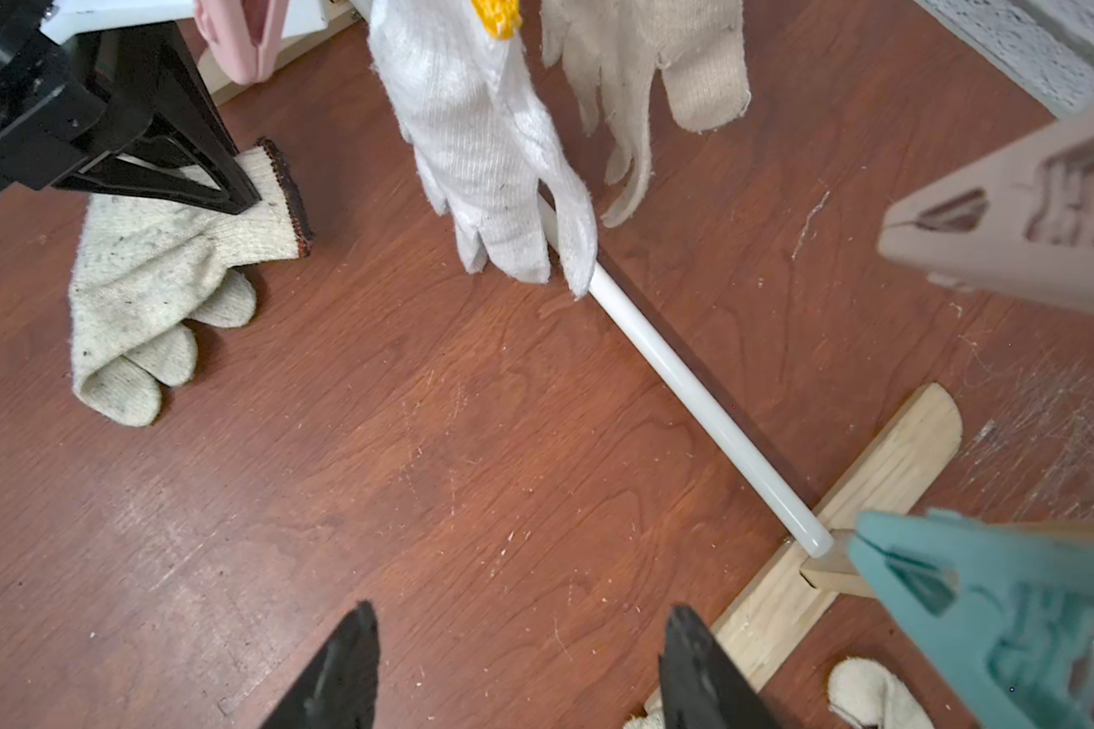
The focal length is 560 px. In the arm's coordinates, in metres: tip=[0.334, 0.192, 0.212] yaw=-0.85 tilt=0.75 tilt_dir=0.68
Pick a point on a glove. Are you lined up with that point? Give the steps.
Glove: at (142, 276)
Going straight down, the gripper lands at: (508, 550)
Offset right in the picture ≈ -0.190 m
Offset up in the picture ≈ 0.123 m
Picture right, in the arm's axes = (cos(yaw), sin(yaw)) = (cos(-0.85), sin(-0.85)) = (0.660, -0.751)
Picture up, in the arm's axes = (-sin(yaw), cos(yaw)) = (0.751, 0.660)
Move = offset right · picture right + offset up · picture up = -0.190 · (0.660, -0.751) + 0.123 · (0.751, 0.660) = (-0.033, 0.224) m
New position = tip + move = (0.334, 0.192) + (-0.033, 0.224) = (0.301, 0.416) m
Length of the move = √((-0.033)² + 0.224²) = 0.226 m
Lined up (within 0.02 m)? 0.226 ≥ 0.02, so no
